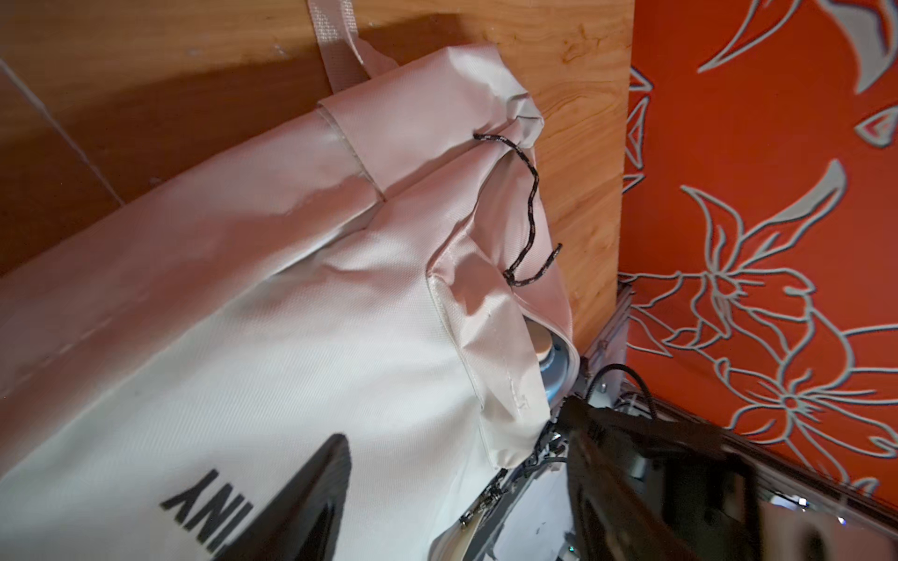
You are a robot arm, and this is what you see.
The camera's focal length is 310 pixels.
How far is the white fabric @ (x=288, y=302) from my fingertips in cm? Format: JSON
Answer: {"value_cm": 10.0}
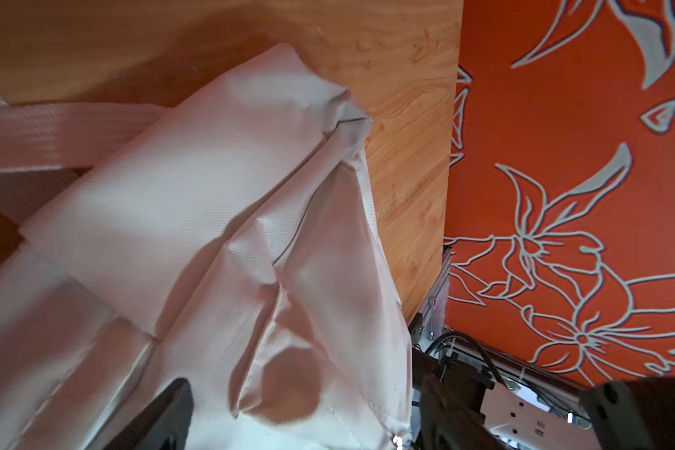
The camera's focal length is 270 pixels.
How far is the white fabric @ (x=217, y=188) from my fingertips in cm? Format: JSON
Answer: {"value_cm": 9.9}
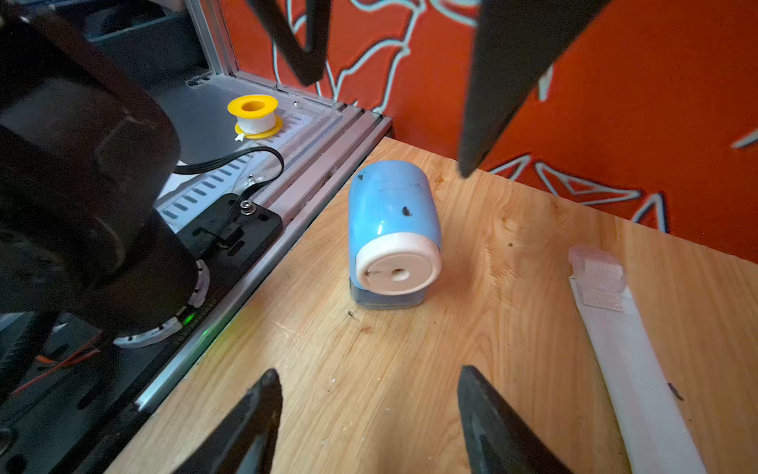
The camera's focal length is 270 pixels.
How far is the blue pencil sharpener @ (x=393, y=221) from my fingertips in cm? Format: JSON
Answer: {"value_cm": 7.6}
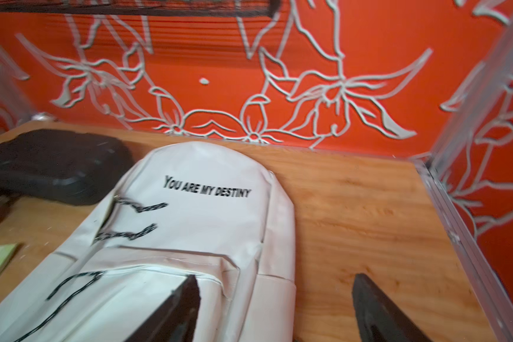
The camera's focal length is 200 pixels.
How far is the white backpack @ (x=195, y=214) from my fingertips in cm? Format: JSON
Answer: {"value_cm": 28.0}
